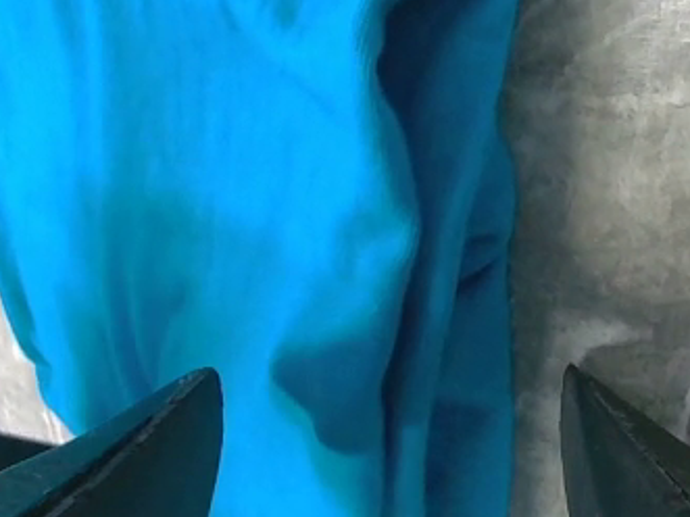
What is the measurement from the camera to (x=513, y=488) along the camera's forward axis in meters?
0.17

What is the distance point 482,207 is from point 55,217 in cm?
13.0

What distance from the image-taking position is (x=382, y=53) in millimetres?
119

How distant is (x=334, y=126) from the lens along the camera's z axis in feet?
0.42

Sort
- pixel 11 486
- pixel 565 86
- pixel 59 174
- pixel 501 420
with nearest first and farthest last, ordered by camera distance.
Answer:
pixel 11 486 < pixel 565 86 < pixel 501 420 < pixel 59 174

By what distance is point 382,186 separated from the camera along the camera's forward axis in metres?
0.12

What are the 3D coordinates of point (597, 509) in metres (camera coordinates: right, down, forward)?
(0.037, 0.037, 0.117)

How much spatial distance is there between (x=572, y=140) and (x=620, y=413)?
4.3cm

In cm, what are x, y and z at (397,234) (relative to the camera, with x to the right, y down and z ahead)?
(0.8, -0.3, 12.0)

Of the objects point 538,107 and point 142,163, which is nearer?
point 538,107

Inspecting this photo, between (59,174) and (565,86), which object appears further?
(59,174)

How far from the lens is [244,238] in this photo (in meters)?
0.16

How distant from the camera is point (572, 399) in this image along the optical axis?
136 mm

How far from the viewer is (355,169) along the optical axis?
0.12 meters

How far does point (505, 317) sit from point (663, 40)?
0.05m

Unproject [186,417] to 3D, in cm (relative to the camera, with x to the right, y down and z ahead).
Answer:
(-2.4, 2.5, 12.9)

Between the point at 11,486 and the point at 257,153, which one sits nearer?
the point at 11,486

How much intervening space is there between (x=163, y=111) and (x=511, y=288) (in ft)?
0.25

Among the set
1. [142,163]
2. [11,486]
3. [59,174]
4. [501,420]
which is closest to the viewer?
[11,486]

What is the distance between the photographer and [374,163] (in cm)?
12.0

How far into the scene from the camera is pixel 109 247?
0.20 m

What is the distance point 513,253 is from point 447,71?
0.04 m
